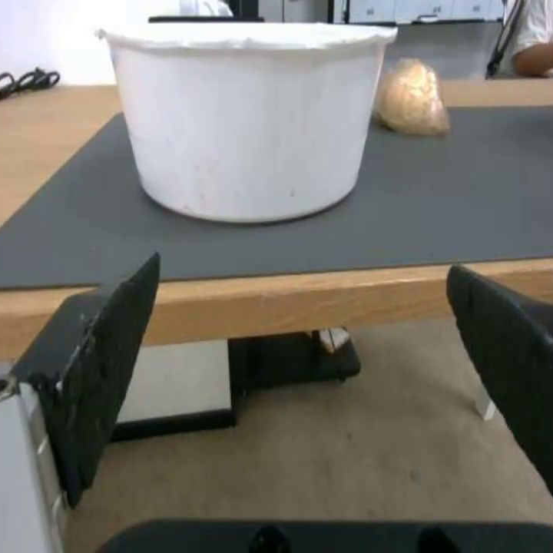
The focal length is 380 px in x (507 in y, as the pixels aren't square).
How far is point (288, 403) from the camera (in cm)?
124.1
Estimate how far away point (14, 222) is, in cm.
27.9
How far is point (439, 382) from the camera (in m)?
1.321
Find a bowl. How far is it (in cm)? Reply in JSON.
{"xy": [246, 114], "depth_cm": 23.9}
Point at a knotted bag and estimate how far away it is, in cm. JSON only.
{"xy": [412, 98], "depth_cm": 44.4}
